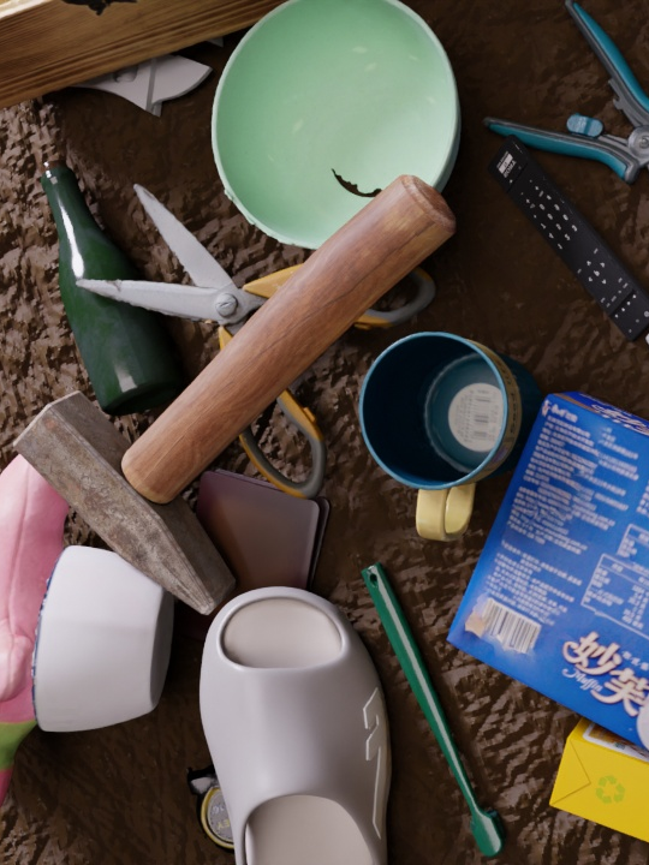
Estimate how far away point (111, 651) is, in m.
0.662
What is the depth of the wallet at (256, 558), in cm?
71.6
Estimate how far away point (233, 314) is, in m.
0.678
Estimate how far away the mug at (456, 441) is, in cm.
62.8
